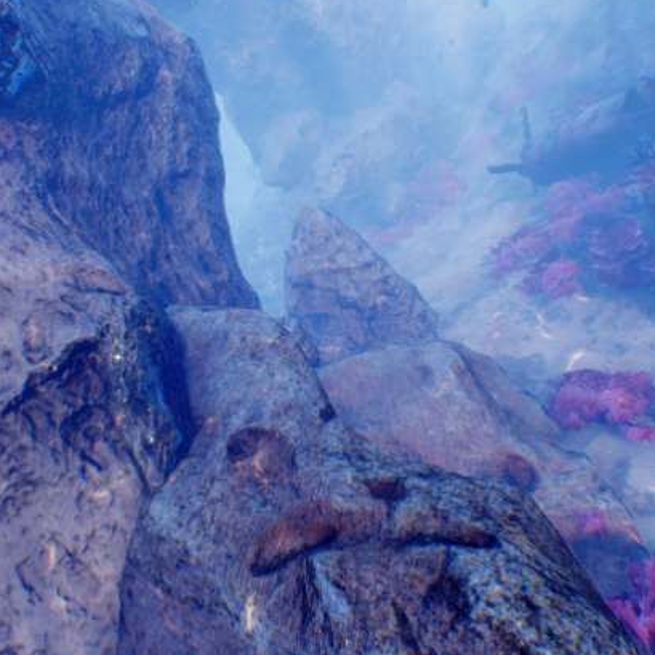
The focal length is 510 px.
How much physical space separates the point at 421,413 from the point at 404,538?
4312 mm

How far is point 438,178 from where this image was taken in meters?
20.0

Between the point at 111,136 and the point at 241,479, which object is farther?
the point at 111,136

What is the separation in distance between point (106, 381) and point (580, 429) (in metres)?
6.95

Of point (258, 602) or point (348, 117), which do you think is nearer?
point (258, 602)

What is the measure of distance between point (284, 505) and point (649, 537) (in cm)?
454

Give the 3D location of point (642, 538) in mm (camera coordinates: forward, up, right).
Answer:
(6146, -2414, 3601)

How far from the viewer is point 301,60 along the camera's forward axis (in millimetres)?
19608

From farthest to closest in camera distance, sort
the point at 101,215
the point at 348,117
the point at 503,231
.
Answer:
1. the point at 348,117
2. the point at 503,231
3. the point at 101,215

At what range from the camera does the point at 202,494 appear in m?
4.47

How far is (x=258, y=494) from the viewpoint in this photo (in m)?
4.47

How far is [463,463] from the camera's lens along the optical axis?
274 inches

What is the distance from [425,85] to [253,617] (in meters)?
32.1

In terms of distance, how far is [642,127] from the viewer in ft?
38.0

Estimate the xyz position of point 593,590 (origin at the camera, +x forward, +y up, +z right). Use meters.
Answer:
(3.23, -1.58, 1.60)

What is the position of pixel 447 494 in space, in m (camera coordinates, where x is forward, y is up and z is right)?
(3.87, -1.22, 0.87)

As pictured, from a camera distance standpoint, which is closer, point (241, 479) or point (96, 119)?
point (241, 479)

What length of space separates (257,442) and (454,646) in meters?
2.63

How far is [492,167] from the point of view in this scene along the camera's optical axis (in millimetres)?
14517

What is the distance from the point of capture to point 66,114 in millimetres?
6785

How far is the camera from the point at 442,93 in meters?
28.8

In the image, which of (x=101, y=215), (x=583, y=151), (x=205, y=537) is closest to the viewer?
(x=205, y=537)

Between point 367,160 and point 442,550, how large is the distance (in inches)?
700
